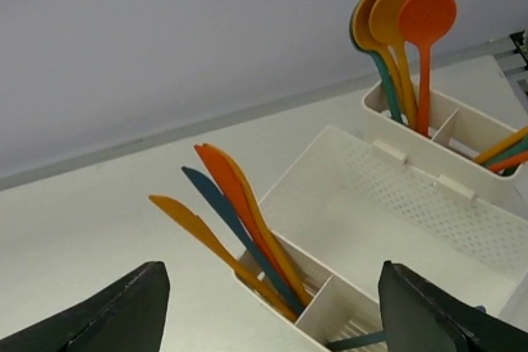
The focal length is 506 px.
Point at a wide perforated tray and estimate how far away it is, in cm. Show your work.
Pixel: (428, 218)
Edge pixels: (283, 174), (515, 292)
Apparent size = √((515 - 283)² + (292 - 174)²) = 260 px
True size ≈ 22.3 cm
Depth = focal length × true size / apparent size = 506 × 22.3 / 260 = 43.4 cm
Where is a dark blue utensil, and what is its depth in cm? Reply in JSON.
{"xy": [360, 341], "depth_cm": 35.4}
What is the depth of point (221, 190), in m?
0.340
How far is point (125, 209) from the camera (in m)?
0.584
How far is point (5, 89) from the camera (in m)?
0.570
